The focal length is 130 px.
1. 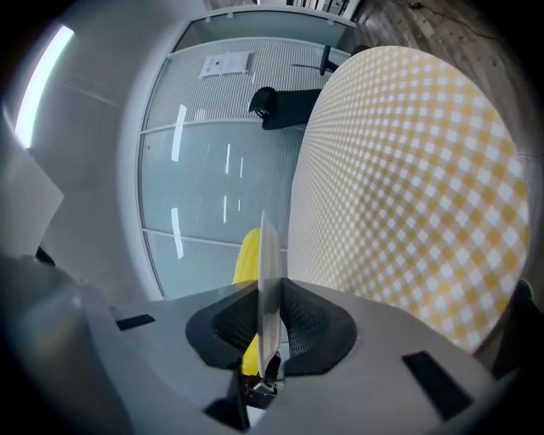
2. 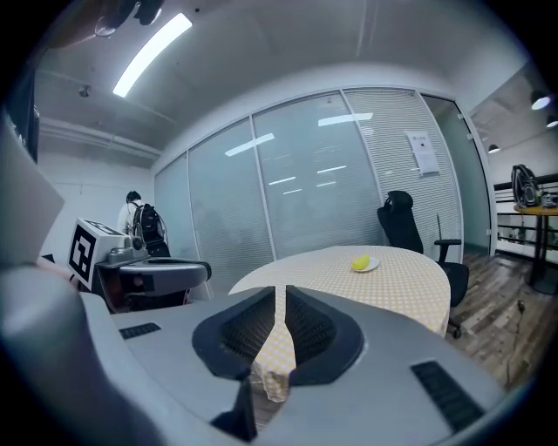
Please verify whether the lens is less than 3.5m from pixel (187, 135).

Yes

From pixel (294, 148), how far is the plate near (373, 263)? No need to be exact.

About 1.17m

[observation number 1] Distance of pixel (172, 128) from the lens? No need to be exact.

About 0.87m

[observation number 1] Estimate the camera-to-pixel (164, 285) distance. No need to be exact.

About 1.31m

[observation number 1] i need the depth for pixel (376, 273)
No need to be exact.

About 0.13m

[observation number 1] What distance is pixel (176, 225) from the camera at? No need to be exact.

About 1.10m

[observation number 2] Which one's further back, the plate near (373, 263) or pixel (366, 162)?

Pixel (366, 162)

